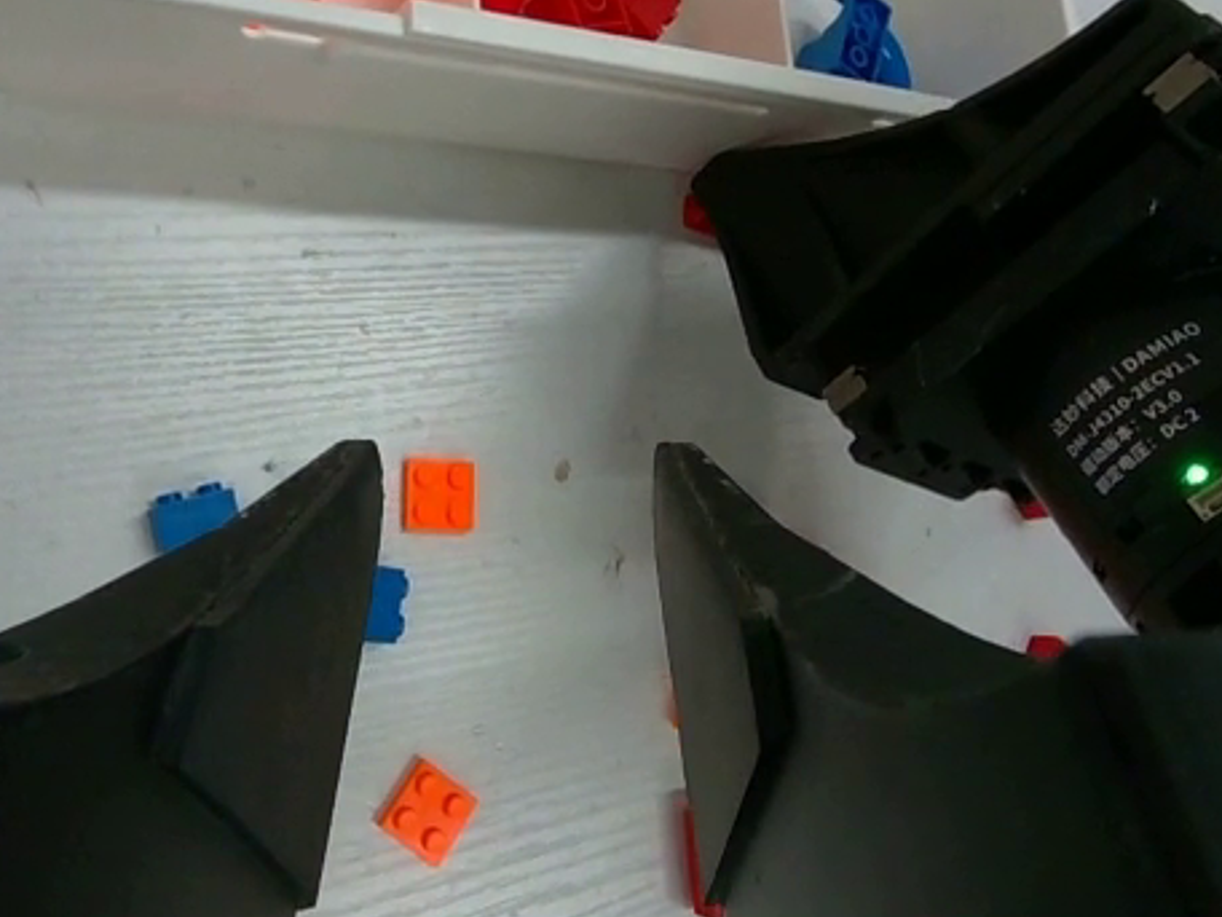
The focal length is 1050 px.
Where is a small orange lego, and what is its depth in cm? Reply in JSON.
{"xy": [424, 816], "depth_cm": 22.2}
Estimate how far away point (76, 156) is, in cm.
21.7
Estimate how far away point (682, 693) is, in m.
0.123
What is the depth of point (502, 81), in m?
0.213
